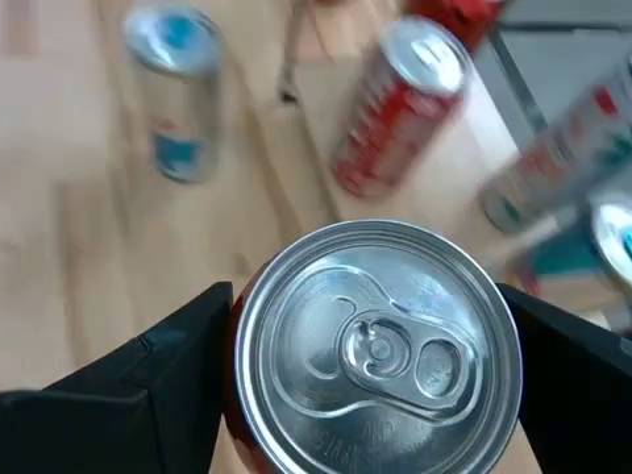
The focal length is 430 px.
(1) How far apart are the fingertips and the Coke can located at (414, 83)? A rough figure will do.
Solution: Around 0.16 m to the Coke can located at (414, 83).
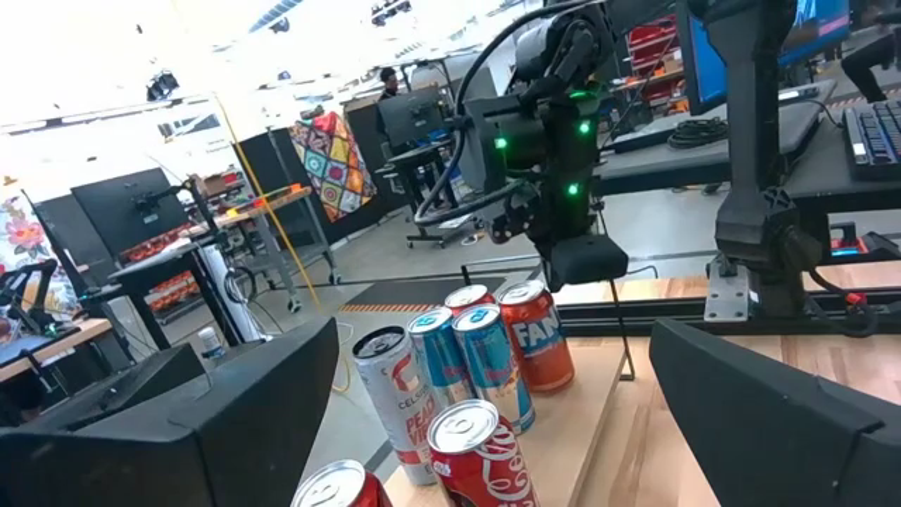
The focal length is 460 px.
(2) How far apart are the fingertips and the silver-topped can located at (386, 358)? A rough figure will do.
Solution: Around 0.32 m to the silver-topped can located at (386, 358).
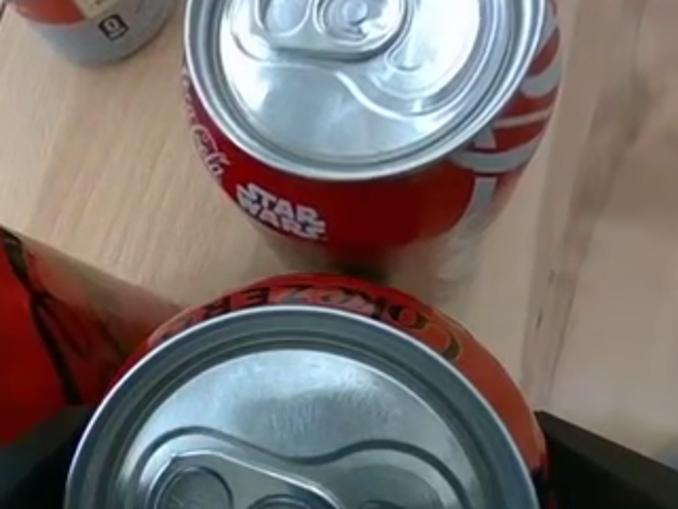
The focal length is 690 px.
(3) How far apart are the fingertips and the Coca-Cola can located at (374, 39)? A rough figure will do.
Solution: Around 0.06 m to the Coca-Cola can located at (374, 39).
